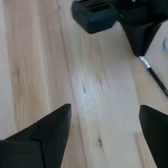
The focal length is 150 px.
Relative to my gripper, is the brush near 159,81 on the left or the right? right
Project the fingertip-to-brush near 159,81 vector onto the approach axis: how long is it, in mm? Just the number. 139
